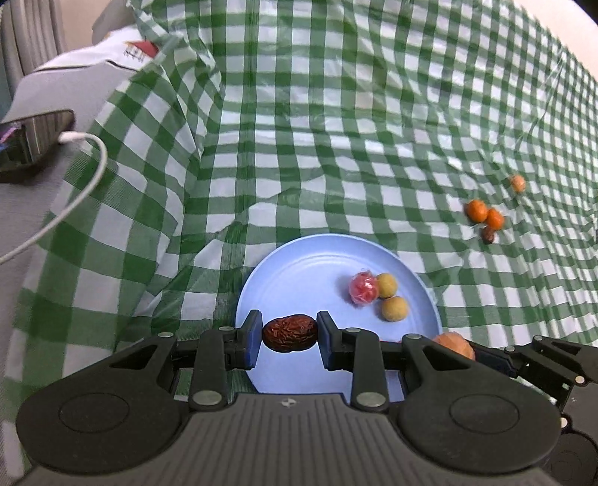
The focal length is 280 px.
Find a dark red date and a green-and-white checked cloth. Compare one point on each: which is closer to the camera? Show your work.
Dark red date: at (291, 333), depth ≈ 13.4 cm
Green-and-white checked cloth: at (273, 122), depth ≈ 44.2 cm
Comparison: 13.4 < 44.2
Closer to the camera: dark red date
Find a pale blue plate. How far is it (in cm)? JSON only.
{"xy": [306, 276], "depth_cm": 27.8}
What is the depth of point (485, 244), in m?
0.351
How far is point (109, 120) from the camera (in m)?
0.204
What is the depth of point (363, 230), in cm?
33.5
